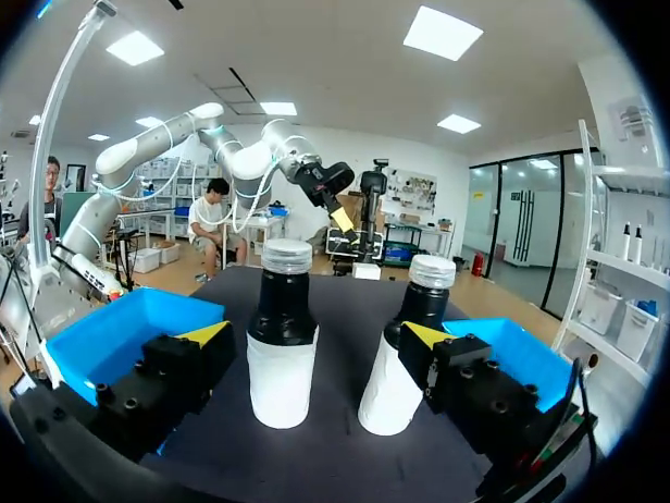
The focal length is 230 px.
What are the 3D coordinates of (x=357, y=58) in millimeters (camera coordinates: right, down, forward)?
(262, -2037, 1788)

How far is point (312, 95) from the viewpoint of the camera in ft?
9.12

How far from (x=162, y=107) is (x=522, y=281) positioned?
6710 millimetres

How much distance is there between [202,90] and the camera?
2346 mm

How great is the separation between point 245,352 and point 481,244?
187.93 inches

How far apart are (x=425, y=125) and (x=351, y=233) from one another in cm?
395.0

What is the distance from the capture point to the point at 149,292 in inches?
11.15

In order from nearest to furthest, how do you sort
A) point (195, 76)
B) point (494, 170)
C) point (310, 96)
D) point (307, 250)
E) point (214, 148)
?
point (307, 250) → point (214, 148) → point (195, 76) → point (310, 96) → point (494, 170)

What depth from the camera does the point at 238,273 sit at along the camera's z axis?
0.64 metres

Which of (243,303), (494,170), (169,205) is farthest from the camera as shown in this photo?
(169,205)

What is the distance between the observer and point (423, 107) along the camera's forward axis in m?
2.70

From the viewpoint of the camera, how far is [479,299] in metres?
2.59

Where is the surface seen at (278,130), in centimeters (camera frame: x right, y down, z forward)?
(-14.1, -31.0, 51.7)

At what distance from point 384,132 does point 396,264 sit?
2564mm

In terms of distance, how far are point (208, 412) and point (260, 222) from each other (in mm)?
2118

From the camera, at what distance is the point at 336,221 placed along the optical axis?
409 mm

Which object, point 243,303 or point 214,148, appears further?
point 214,148

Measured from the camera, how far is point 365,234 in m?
2.63

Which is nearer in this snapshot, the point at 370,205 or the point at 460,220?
the point at 370,205

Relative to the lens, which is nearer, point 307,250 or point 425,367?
point 425,367

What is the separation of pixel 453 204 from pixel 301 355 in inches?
199.26

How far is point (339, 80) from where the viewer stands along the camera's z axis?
7.557 ft

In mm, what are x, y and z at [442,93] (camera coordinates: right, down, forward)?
(1384, -1984, 2167)
